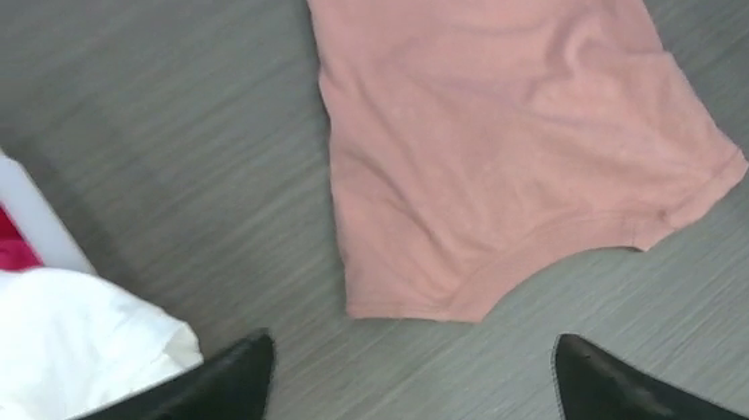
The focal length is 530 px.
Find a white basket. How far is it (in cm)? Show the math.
Position in the image: (46, 234)
Endpoints: (20, 230), (51, 208)
Apparent span = √((51 − 20)² + (230 − 208)²) = 38 px
Physical span ≈ 1.8 cm
Depth = focal length × physical span / apparent span = 530 × 1.8 / 38 = 25.1 cm
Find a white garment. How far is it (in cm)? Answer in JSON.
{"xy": [85, 346], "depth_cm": 22.9}
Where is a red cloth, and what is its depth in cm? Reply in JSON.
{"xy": [16, 254], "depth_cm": 26.3}
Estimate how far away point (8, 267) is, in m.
0.258
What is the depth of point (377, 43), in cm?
36.2
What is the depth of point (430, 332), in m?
0.365
